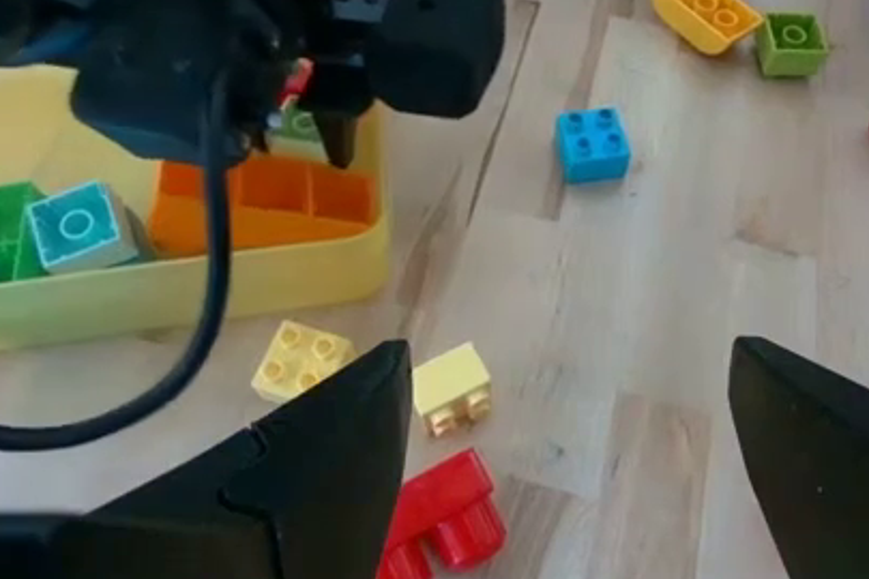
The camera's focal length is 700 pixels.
Suppose the image is mirrored so that its top and bottom trade places. Is the blue block @ (591, 140) then on the left or right side?
A) right
B) left
Answer:
A)
From which side should air be blown at the translucent yellow bin @ (1, 138) to move it toward the photo's middle, left or right?
A) right
B) left
Answer:
B)
If paper is unrolled rightward across the image from beyond both, which of the small yellow block @ (453, 376) or the blue block @ (591, 140) vanishes under it first?
A) the blue block
B) the small yellow block
Answer:
B)
Compared with the spot now at the image centre, does the translucent yellow bin @ (1, 138) slip out of the picture earlier or later when the camera turns right?
A) later
B) earlier
Answer:
B)
When handing tools across in bottom-to-top image order, which of the small yellow block @ (453, 376) or the blue block @ (591, 140) passes over first?
A) the blue block
B) the small yellow block
Answer:
B)
